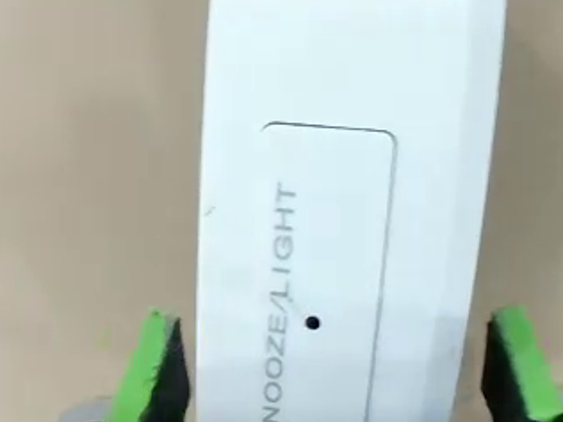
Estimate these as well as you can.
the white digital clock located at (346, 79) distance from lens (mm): 96
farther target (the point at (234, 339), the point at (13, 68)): point at (13, 68)
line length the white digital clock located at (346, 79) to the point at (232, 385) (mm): 56
